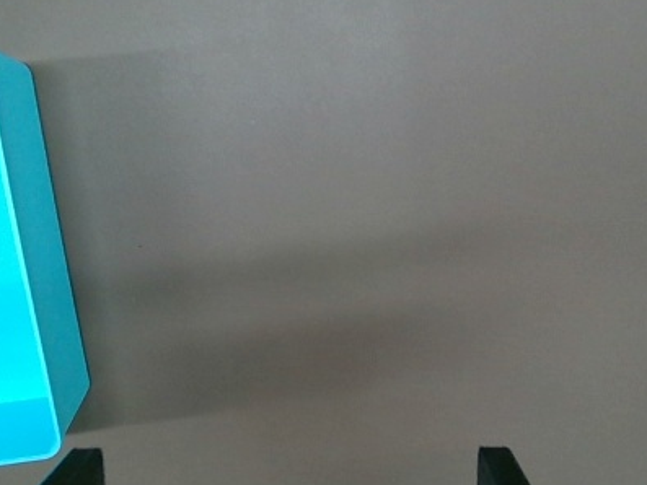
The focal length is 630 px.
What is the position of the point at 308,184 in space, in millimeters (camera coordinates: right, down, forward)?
(-13, -51, 551)

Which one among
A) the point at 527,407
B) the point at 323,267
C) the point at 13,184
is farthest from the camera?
the point at 527,407

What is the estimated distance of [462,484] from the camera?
623mm

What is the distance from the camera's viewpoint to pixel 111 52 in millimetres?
519

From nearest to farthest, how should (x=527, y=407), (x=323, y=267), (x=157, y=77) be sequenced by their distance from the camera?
(x=157, y=77), (x=323, y=267), (x=527, y=407)

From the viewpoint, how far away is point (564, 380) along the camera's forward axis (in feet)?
1.977

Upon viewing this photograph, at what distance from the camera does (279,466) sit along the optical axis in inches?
23.97

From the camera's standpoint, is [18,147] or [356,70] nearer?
[18,147]

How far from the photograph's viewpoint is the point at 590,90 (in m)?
0.543

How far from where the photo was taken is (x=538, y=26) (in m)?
0.529

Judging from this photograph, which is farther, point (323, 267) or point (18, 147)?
point (323, 267)

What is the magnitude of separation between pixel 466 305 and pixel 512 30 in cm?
24.6

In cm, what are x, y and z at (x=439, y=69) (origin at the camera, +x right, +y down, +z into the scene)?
(9.9, -14.9, 53.3)

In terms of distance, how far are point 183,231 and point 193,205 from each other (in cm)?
2.5

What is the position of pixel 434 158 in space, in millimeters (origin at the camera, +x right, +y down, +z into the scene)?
(97, -74, 550)

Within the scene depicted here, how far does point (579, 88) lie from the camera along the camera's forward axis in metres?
0.542

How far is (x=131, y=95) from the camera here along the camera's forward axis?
0.527 meters

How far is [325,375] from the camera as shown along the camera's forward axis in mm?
591

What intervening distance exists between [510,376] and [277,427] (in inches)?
8.86

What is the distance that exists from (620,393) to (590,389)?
0.098ft

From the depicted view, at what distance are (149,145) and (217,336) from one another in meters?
0.180

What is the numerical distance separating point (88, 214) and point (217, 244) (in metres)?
0.113
